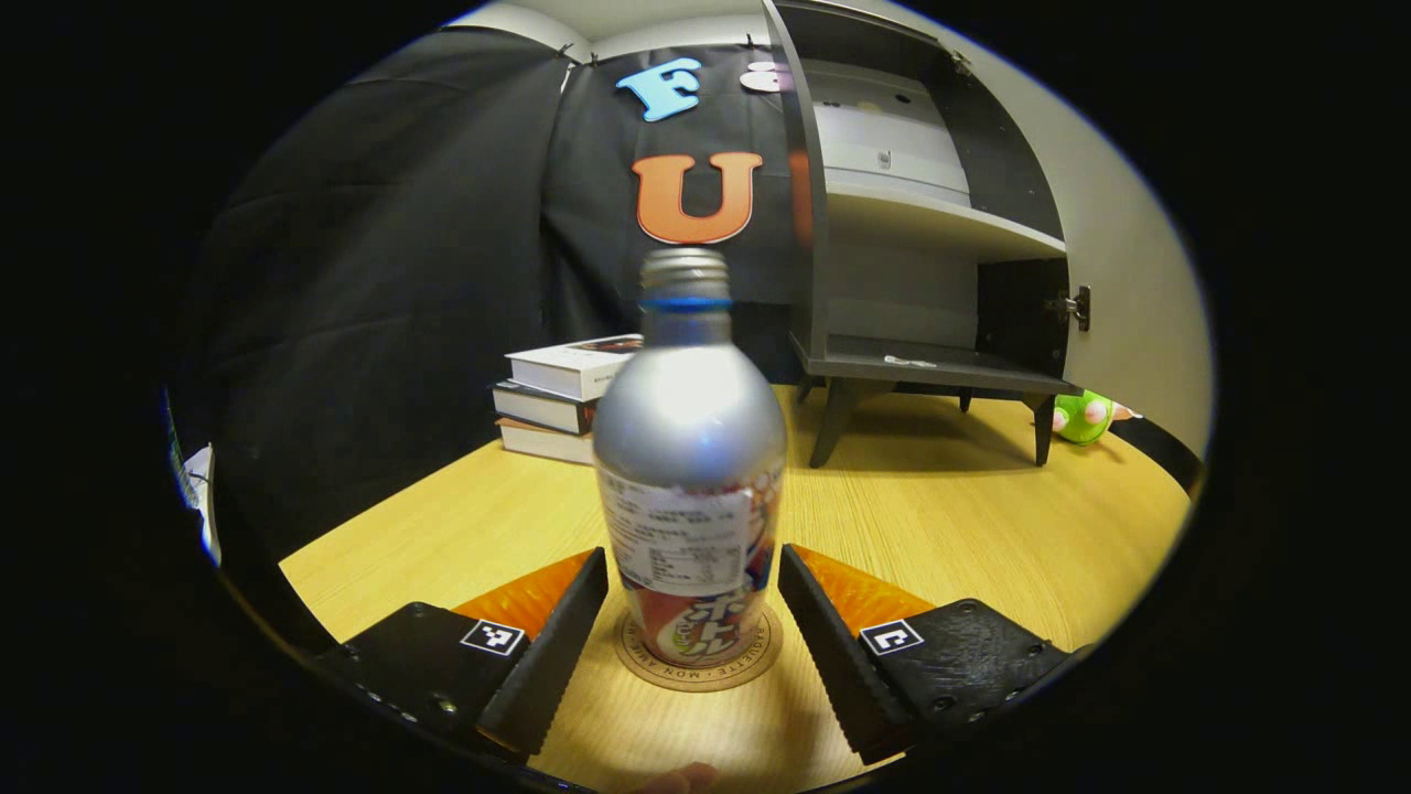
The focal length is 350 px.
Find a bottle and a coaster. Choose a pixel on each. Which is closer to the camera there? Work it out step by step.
Bottle: pixel (691, 463), depth ≈ 8.7 cm
Coaster: pixel (697, 663), depth ≈ 11.7 cm
Comparison: 8.7 < 11.7
Answer: bottle
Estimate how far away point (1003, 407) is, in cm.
55.5
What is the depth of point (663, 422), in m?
0.09
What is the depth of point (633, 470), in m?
0.09
